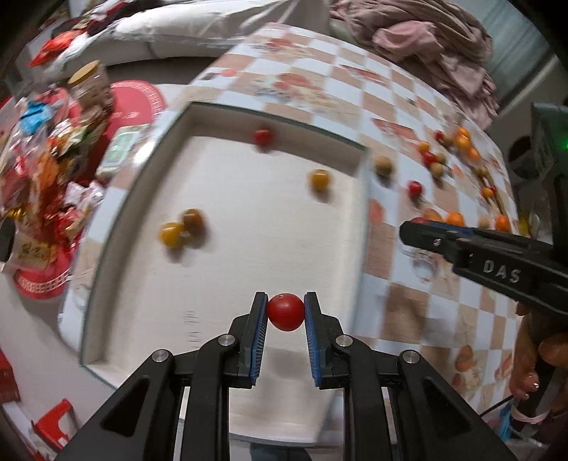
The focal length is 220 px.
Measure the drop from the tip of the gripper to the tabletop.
0.061 m.
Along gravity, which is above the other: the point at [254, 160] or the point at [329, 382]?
The point at [329, 382].
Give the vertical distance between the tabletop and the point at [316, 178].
0.019 m.
